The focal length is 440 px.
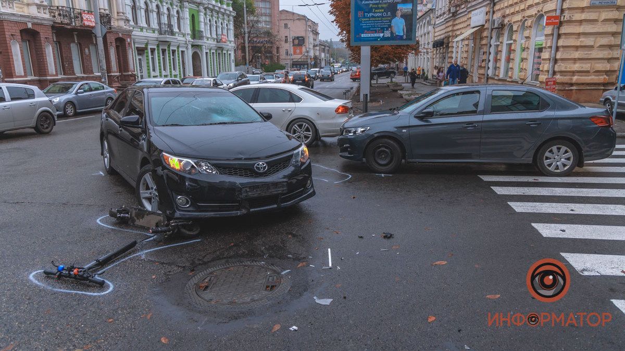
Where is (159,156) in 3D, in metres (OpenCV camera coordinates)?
(-1.79, -0.22, 5.12)

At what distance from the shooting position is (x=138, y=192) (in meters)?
5.67

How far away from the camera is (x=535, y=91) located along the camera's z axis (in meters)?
7.91

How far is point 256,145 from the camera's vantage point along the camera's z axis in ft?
17.6

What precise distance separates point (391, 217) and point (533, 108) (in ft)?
13.1

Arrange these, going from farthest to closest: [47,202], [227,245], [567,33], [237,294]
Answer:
[567,33] > [47,202] > [227,245] > [237,294]

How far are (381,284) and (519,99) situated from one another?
5535 millimetres

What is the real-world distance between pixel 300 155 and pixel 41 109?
11328 millimetres

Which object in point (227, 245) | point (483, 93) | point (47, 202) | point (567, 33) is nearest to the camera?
point (227, 245)

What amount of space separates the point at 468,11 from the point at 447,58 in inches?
318

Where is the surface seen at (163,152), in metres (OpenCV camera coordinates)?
(-1.74, -0.27, 5.10)

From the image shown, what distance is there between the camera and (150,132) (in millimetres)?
5598

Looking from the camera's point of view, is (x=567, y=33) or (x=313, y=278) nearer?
(x=313, y=278)

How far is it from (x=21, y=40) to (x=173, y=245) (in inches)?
1106

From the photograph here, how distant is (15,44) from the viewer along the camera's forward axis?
84.1 ft

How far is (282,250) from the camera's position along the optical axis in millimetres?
4770

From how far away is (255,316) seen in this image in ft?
11.5

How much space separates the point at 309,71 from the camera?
62719mm

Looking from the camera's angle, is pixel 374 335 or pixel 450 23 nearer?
pixel 374 335

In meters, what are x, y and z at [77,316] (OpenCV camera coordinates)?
(-1.87, 1.13, 3.47)

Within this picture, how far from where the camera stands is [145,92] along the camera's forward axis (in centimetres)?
655

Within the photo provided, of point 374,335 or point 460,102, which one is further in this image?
point 460,102

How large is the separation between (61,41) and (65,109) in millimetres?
14285
